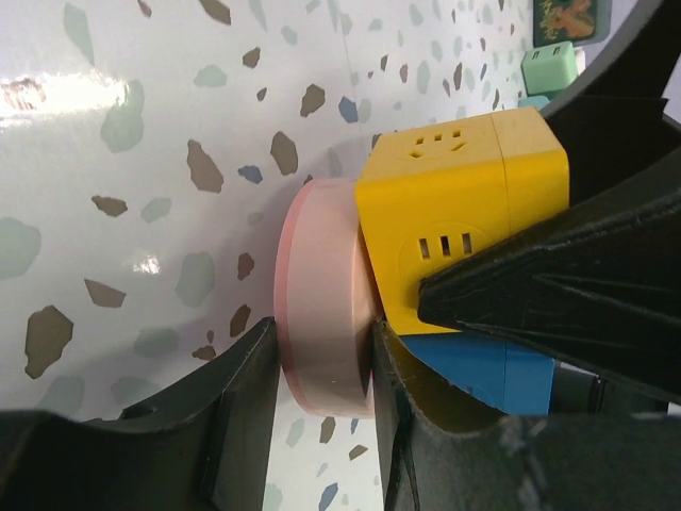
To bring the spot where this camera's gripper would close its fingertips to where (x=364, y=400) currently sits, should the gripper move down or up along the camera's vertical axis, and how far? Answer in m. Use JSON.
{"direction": "down", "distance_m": 0.027}

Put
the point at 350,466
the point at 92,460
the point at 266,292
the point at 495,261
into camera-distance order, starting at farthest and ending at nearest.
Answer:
the point at 350,466 > the point at 266,292 > the point at 495,261 > the point at 92,460

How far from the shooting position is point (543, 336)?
0.119 meters

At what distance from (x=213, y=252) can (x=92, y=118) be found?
59 mm

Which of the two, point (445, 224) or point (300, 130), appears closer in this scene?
point (445, 224)

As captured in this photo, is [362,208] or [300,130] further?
[300,130]

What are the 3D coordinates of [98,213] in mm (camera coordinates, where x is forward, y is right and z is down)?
(127, -77, -14)

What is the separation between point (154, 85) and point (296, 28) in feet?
0.239

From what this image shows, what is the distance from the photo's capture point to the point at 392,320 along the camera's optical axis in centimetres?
14.4

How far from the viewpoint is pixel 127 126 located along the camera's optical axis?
13.1cm

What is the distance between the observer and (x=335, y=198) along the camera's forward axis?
153 millimetres

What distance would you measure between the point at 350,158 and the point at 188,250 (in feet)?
0.328

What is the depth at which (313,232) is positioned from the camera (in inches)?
5.72

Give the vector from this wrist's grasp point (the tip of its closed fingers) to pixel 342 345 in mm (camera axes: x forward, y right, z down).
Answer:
(-8, 6, 5)

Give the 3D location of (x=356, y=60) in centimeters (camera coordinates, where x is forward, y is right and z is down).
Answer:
(21.0, 0.5, -10.1)

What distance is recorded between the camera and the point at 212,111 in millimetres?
152

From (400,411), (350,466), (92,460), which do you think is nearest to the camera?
(92,460)

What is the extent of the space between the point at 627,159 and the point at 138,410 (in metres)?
0.178

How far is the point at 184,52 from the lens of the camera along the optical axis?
14.2 cm

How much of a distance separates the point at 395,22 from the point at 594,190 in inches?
5.67

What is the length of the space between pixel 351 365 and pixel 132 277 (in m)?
0.079

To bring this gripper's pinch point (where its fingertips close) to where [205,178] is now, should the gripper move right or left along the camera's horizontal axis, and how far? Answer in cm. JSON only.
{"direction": "left", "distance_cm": 4.4}

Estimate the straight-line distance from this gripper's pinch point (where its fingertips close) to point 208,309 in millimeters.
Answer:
48

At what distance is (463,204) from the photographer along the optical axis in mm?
116

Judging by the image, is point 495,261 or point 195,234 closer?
point 495,261

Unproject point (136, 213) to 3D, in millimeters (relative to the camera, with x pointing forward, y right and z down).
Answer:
(136, -69, -15)

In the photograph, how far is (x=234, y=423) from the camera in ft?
0.269
